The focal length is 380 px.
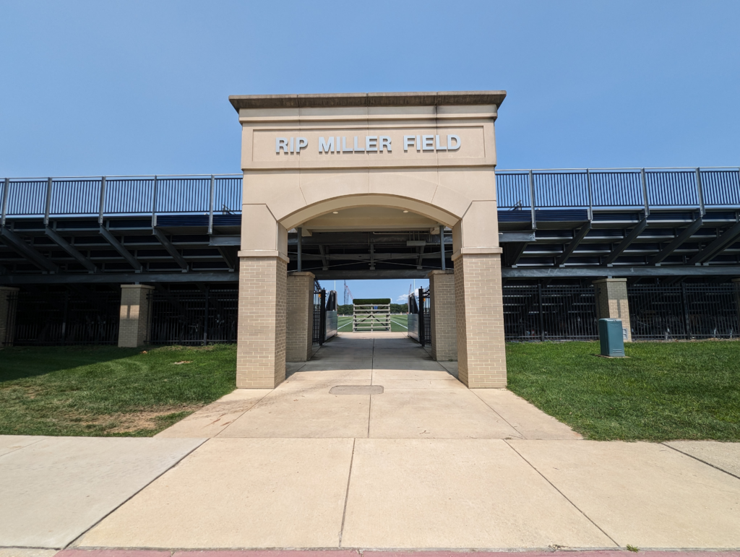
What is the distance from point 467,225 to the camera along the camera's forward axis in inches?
345

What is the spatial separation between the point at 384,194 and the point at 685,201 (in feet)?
44.8

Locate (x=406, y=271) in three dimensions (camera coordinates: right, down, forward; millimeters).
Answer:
(1805, -357, 18734)

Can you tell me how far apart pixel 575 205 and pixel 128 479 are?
16069 millimetres

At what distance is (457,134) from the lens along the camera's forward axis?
9.05m

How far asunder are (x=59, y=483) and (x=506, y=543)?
4.20m

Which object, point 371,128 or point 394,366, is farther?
point 394,366

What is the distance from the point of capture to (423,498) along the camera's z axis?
345 cm

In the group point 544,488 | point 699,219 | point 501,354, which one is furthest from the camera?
point 699,219

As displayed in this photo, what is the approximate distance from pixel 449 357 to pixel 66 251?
624 inches

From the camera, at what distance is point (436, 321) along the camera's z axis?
1260cm

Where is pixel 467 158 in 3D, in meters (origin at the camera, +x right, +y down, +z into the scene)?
(2.29, -2.82, 8.91)

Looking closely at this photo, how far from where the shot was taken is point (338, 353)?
14664 mm

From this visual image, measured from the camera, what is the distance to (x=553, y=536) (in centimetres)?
287

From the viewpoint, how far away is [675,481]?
3.73 metres

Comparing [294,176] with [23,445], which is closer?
[23,445]

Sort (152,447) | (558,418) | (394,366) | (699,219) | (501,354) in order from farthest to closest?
(699,219)
(394,366)
(501,354)
(558,418)
(152,447)

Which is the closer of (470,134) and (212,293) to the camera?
(470,134)

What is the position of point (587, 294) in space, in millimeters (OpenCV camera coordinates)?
(10158, 741, 17656)

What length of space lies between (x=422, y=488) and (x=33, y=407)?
7.14m

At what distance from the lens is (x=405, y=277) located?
19.1m

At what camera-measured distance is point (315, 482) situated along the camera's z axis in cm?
377

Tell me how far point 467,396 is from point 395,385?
1729 millimetres
